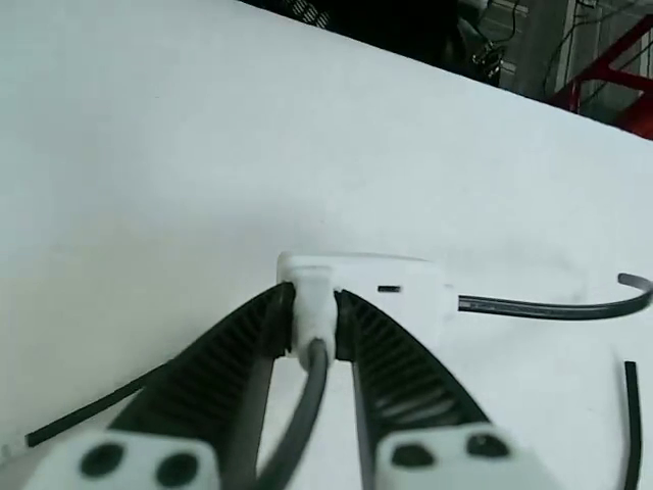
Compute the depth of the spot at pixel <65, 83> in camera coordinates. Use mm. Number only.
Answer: 252
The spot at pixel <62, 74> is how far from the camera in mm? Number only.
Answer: 254
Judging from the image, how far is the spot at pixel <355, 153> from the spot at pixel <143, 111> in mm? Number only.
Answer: 116
